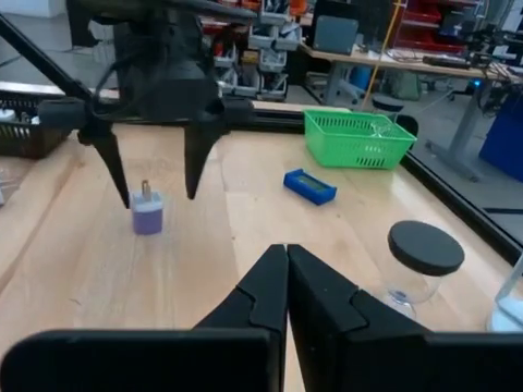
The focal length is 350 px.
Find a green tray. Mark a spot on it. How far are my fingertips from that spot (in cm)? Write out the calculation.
Where the fingertips would meet: pixel (285, 258), depth ≈ 10.9 cm
Green tray: pixel (353, 139), depth ≈ 51.3 cm
Forward = object depth − fingertip depth = 51.3 − 10.9 = 40.4 cm
Right of the fingertips ≈ 13.9 cm
Down from the fingertips ≈ -10.3 cm
Straight-line distance = √(forward² + right² + down²) = √(40.4² + 13.9² + (-10.3)²) = 43.9 cm
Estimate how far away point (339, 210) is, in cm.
43.6
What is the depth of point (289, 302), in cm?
8.7
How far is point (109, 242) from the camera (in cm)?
33.8
